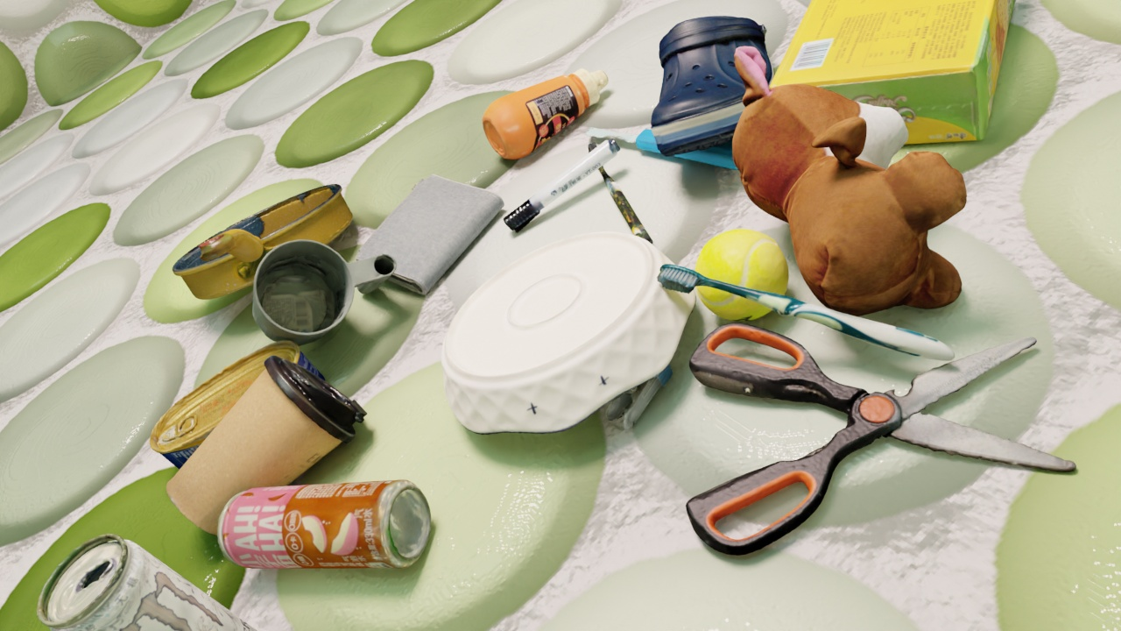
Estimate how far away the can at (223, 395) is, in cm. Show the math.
Edge pixels: (152, 449), (304, 354)
True span: about 15.8 cm
Apparent span = sqrt((304 - 152)^2 + (449 - 354)^2) = 179 px
Focal length: about 800 px
Depth = focal length * true span / apparent span = 800 * 15.8 / 179 = 70.6 cm
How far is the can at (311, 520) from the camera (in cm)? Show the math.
Edge pixels: (217, 529), (431, 524)
True span: about 15.0 cm
Apparent span = sqrt((431 - 217)^2 + (529 - 524)^2) = 214 px
Depth = focal length * true span / apparent span = 800 * 15.0 / 214 = 56.1 cm
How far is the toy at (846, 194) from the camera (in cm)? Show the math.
Edge pixels: (737, 49), (950, 303)
True span: about 22.3 cm
Apparent span = sqrt((950 - 737)^2 + (303 - 49)^2) = 331 px
Depth = focal length * true span / apparent span = 800 * 22.3 / 331 = 53.9 cm
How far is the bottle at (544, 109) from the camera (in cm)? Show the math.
Edge pixels: (494, 150), (602, 70)
True span: about 14.7 cm
Apparent span = sqrt((602 - 494)^2 + (150 - 70)^2) = 134 px
Depth = focal length * true span / apparent span = 800 * 14.7 / 134 = 87.8 cm
